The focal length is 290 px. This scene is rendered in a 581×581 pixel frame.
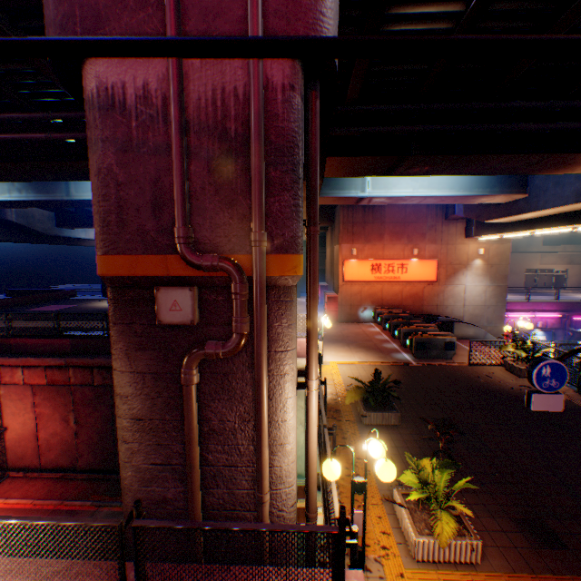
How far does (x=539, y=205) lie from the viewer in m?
12.4

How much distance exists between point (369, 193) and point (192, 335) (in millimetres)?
11505

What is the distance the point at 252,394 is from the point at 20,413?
17.3 meters

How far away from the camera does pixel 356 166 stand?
29.4 feet

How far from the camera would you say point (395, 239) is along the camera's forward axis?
2108cm

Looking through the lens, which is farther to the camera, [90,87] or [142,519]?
[90,87]

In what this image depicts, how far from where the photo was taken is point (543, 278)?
47250 mm

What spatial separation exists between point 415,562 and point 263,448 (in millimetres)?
3124

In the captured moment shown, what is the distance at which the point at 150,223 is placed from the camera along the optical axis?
4355mm

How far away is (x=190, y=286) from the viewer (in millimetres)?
4320

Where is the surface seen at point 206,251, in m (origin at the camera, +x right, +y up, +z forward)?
(-1.26, 0.58, 4.37)

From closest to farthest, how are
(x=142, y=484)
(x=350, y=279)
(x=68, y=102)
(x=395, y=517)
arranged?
(x=142, y=484) → (x=395, y=517) → (x=68, y=102) → (x=350, y=279)

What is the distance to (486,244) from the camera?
2088 centimetres

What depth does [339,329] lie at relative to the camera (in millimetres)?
19875

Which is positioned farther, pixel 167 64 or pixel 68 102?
pixel 68 102

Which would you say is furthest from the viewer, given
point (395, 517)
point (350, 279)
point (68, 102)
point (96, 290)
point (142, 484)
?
point (96, 290)

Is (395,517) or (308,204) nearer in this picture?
(308,204)

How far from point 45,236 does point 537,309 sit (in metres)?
44.0

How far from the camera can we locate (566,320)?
80.7 ft

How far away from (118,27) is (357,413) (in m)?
10.1

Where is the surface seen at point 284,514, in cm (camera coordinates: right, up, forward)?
(-10, -379, 492)

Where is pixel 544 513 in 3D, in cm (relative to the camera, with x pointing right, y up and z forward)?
(485, -426, 555)

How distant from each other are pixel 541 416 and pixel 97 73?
44.2 ft
